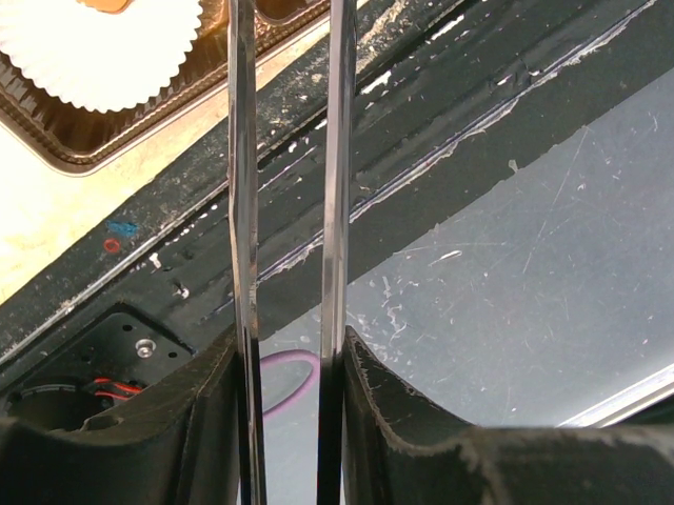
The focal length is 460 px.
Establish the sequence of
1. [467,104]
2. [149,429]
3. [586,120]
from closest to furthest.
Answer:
[149,429]
[467,104]
[586,120]

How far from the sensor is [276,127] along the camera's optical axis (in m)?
0.250

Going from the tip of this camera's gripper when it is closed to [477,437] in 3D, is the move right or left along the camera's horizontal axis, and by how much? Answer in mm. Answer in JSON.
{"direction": "right", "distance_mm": 26}

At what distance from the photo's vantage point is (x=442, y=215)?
1.016 feet

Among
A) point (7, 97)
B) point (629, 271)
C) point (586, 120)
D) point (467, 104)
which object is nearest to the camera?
point (7, 97)

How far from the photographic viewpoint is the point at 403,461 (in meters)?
0.049

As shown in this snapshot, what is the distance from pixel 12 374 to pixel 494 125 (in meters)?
0.360

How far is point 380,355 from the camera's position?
38.4cm

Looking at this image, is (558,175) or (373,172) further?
(558,175)

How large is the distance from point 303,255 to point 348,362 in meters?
0.194

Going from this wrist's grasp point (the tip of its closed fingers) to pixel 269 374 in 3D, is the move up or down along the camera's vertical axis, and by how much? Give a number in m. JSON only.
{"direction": "down", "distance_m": 0.073}

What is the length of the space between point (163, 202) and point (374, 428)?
227 millimetres

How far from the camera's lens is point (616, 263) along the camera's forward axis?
0.394 metres

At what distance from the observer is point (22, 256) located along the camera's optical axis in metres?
0.254

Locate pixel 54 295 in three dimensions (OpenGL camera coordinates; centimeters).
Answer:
(-18.3, -2.8, -28.3)

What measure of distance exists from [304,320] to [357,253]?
68 millimetres

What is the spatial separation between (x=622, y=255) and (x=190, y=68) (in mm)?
372

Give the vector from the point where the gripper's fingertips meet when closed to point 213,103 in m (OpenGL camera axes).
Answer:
(-0.050, 0.102, -0.085)

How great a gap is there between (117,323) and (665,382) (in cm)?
62.0

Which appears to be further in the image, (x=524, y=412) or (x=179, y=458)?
(x=524, y=412)

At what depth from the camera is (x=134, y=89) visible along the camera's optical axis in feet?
0.610

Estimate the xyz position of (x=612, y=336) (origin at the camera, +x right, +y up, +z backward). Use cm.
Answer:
(27.6, -8.4, -46.6)

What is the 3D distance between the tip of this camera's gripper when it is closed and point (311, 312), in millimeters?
187

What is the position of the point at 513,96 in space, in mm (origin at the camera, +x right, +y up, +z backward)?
(103, 92, -270)

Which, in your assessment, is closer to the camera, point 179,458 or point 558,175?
point 179,458

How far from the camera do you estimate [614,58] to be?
10.67 inches

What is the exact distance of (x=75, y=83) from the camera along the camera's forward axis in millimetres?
183
